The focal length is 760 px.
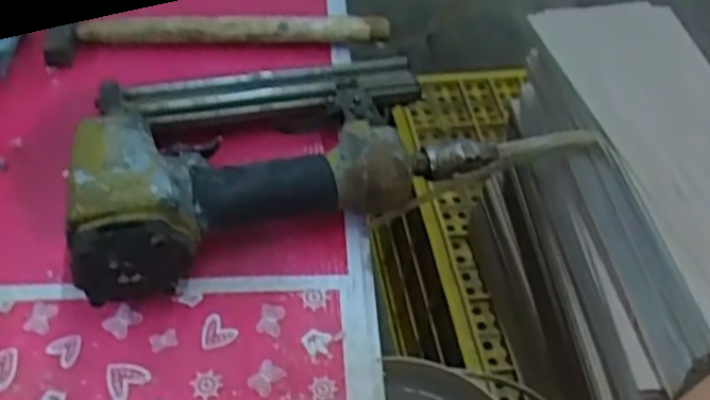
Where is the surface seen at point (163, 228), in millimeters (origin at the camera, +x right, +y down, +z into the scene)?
(-99, 14, 388)

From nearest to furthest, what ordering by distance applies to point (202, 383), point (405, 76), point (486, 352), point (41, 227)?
point (202, 383) → point (41, 227) → point (405, 76) → point (486, 352)

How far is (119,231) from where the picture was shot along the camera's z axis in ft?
1.23

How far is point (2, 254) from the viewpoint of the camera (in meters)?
0.47

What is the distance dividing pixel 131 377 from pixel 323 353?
4.00 inches

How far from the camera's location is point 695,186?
0.55m

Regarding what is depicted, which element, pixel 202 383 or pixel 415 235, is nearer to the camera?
pixel 202 383

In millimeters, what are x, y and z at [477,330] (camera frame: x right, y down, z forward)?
(143, 151, 880)

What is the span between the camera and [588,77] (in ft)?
2.43

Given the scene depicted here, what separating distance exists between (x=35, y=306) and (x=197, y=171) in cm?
11.6

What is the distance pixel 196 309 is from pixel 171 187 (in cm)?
7.3

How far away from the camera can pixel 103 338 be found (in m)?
0.41

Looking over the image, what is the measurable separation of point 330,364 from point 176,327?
0.09m

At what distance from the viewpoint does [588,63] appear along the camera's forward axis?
0.72 m

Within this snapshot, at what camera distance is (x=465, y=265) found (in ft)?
3.06

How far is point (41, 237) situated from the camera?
18.12 inches

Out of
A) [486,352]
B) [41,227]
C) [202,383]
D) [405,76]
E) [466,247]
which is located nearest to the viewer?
[202,383]

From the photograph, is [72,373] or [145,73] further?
[145,73]

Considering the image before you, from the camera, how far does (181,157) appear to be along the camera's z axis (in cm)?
44.0

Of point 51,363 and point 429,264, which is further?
point 429,264

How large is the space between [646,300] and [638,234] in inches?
1.93

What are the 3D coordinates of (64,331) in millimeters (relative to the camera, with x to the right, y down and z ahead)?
(-158, 71, 412)

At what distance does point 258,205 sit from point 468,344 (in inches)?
20.73
